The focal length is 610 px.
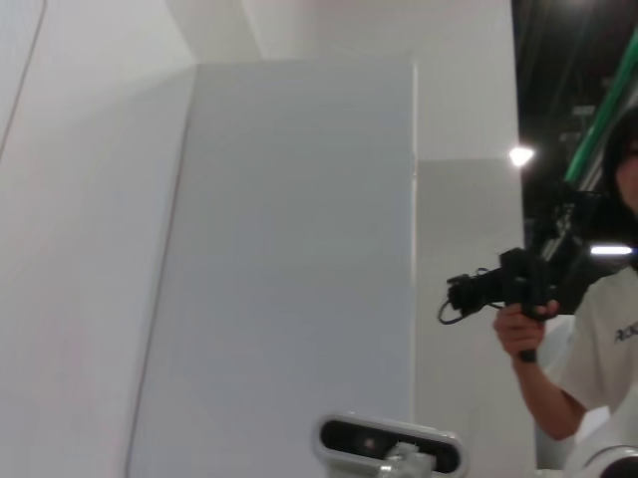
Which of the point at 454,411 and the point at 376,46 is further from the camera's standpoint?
the point at 376,46

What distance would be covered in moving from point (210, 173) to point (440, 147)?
128.0 cm

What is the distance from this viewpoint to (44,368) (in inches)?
26.08

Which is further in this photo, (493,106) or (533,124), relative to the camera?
(533,124)

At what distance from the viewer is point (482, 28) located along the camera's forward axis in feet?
7.489

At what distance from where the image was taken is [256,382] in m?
0.855

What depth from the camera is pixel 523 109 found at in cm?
482.8

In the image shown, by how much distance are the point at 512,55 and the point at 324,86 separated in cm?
143.8

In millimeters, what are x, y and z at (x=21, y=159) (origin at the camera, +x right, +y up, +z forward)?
(-296, 83, 626)

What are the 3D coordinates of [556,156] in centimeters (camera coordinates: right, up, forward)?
(199.6, 69.3, 500.2)

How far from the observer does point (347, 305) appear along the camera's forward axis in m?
0.877

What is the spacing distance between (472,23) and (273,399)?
190.6 cm

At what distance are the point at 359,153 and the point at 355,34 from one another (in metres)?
1.552

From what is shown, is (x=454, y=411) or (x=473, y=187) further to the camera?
(x=473, y=187)

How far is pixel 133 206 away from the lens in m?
0.860

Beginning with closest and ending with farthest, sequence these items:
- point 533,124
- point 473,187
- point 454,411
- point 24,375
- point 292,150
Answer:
point 24,375
point 292,150
point 454,411
point 473,187
point 533,124

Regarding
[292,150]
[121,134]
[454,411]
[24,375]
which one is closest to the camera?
[24,375]

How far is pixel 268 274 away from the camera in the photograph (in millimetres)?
915

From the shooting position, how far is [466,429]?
167.6 cm

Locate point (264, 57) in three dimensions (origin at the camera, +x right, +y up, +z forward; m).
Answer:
(-0.127, 0.493, 1.627)

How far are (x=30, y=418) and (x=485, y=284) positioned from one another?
0.714 m

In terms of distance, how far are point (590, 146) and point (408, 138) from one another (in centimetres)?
346.8

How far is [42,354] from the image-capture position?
65.9cm
